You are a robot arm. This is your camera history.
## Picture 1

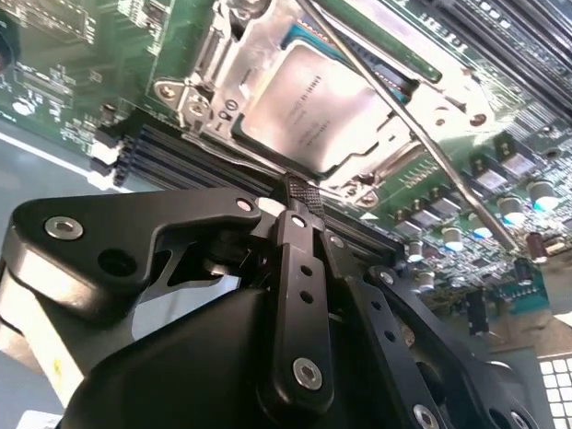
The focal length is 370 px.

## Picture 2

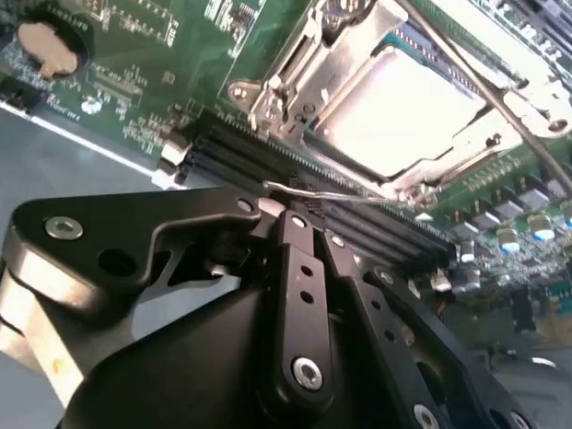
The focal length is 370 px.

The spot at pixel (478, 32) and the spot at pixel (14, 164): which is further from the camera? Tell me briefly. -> The spot at pixel (14, 164) is further.
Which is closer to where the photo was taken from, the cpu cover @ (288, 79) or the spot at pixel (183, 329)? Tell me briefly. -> Looks like the spot at pixel (183, 329).
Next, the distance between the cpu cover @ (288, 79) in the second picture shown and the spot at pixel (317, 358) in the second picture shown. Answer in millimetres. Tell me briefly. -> roughly 88 mm
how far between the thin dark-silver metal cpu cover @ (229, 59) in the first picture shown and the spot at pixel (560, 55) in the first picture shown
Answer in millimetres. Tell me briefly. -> 94 mm or so.
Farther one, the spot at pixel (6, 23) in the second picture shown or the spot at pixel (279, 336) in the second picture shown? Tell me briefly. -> The spot at pixel (6, 23) in the second picture shown is further away.
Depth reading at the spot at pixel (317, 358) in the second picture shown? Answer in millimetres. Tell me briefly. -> Depth: 68 mm.
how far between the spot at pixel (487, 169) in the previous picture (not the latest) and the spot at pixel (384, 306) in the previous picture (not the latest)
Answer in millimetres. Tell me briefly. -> Roughly 70 mm in a straight line.
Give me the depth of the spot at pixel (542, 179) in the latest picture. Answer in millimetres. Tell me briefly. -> Looks like 135 mm.
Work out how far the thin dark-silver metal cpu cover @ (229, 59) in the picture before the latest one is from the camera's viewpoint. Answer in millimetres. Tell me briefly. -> That's 112 mm.
